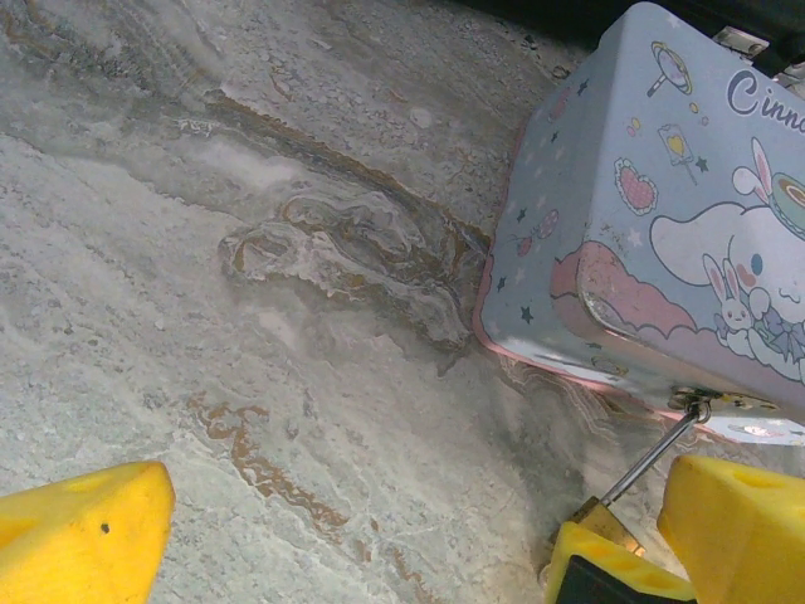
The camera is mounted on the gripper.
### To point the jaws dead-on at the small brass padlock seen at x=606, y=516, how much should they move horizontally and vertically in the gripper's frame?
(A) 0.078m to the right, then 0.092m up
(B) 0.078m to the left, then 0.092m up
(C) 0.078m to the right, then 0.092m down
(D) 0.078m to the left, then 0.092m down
(C)

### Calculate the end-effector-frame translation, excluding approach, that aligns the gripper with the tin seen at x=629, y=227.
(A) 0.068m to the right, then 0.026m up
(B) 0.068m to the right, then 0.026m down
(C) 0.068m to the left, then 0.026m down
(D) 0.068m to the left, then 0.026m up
(A)

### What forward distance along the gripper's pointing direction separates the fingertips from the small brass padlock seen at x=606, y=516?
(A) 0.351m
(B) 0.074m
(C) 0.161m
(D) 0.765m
(B)

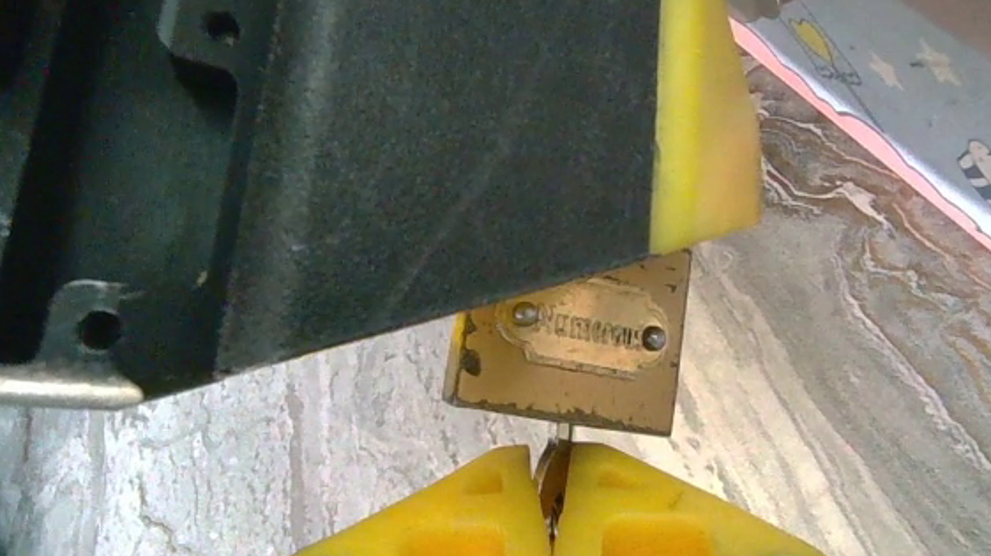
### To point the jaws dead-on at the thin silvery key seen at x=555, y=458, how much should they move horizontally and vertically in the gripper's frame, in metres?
0.000m to the right, then 0.008m up.

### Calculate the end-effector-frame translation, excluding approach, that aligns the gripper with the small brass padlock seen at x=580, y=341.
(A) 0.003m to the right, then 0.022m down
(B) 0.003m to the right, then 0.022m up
(B)

